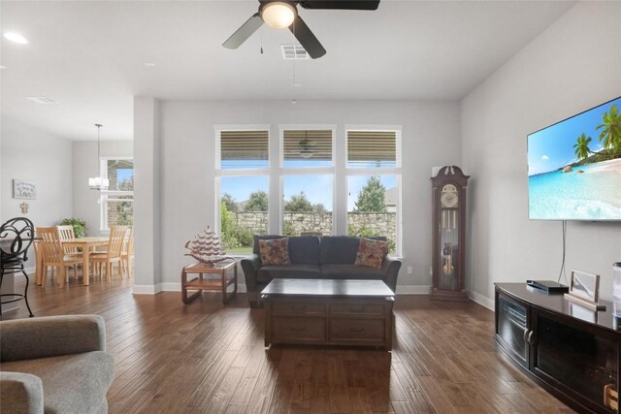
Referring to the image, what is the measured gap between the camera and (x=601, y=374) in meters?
1.87

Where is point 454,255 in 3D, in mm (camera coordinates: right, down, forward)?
(2089, 703, 4508)

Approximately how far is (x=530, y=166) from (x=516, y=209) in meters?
0.73

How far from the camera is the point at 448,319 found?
3689 mm

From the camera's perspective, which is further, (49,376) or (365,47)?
(365,47)

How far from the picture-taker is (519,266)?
3537 millimetres

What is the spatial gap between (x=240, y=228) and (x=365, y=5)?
3.90 meters

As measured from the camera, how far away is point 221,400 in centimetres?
207

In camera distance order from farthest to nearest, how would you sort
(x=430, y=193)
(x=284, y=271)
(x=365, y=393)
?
(x=430, y=193) > (x=284, y=271) > (x=365, y=393)

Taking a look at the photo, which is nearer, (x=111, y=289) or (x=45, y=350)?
(x=45, y=350)

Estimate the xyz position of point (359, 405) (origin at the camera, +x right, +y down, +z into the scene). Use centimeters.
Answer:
(32, 128, 200)

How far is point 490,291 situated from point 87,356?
14.3ft

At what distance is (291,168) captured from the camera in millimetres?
5164

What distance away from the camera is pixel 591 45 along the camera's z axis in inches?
102

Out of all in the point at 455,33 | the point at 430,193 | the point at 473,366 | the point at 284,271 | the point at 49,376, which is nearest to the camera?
the point at 49,376

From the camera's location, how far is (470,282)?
4.64m

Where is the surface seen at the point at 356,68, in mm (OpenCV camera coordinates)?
(589, -1773, 3973)

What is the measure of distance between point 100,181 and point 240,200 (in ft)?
10.9

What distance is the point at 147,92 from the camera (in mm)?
4781

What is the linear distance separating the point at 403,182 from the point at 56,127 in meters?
7.21

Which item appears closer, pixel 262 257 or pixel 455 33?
pixel 455 33

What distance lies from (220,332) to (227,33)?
3.12 meters

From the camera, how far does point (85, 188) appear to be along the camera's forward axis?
7.67 meters
